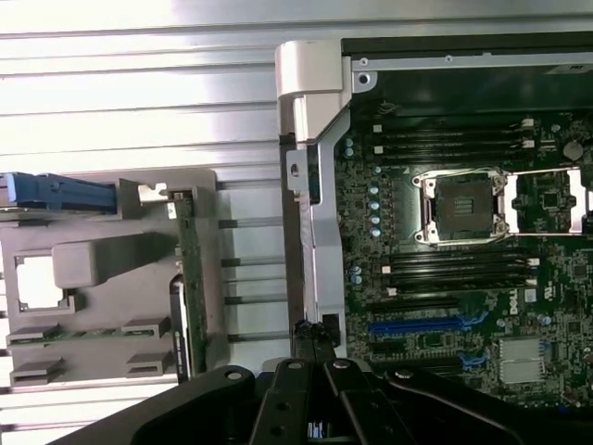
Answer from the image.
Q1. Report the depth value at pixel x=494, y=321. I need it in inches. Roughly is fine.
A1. Around 15in.

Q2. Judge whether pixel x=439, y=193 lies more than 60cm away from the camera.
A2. No.

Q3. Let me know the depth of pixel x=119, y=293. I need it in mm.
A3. Around 369mm.

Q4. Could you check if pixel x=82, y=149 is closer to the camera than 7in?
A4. No.

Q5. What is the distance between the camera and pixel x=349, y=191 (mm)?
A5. Around 359mm.

